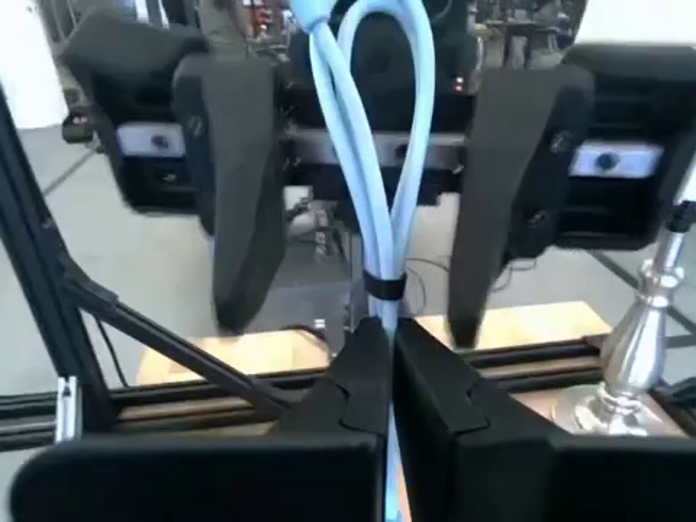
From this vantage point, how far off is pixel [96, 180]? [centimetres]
approximately 412.2 centimetres

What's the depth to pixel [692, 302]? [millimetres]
approximately 2249 millimetres

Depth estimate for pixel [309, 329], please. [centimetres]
approximately 76.4 centimetres

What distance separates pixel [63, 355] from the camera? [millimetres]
approximately 526 millimetres

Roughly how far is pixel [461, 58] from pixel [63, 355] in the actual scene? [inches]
approximately 21.5 inches

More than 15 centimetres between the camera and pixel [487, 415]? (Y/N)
N

